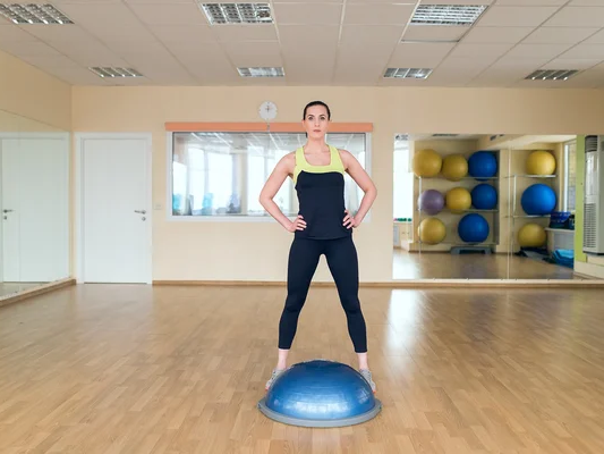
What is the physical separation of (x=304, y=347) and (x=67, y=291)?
4.01 metres

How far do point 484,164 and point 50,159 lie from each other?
5983mm

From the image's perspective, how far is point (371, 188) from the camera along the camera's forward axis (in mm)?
3126

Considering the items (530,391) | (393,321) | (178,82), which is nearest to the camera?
(530,391)

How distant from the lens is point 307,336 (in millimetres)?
4601

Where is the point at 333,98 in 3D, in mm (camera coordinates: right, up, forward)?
(407, 1646, 7616)

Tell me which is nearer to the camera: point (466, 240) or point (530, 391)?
point (530, 391)

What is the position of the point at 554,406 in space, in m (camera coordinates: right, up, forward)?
(1.25, -0.89, 2.92)

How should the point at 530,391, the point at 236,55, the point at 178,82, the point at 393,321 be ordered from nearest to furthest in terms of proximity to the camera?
the point at 530,391 → the point at 393,321 → the point at 236,55 → the point at 178,82

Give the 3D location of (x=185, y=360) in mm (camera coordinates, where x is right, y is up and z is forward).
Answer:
(-749, -855, 3837)

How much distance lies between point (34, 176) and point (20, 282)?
1.20 m

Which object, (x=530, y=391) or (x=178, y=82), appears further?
(x=178, y=82)

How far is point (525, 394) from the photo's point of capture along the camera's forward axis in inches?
123

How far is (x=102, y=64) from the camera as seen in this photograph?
660cm

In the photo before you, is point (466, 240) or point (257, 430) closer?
point (257, 430)

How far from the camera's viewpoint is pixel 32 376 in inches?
137

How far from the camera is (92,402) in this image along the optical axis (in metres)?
2.99

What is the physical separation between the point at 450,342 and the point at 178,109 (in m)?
4.85

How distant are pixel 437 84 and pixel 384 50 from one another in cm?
173

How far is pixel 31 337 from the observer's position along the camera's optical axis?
4518 mm

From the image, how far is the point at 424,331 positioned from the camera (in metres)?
4.77

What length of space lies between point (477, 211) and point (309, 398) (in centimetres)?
696

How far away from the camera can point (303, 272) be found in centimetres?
294
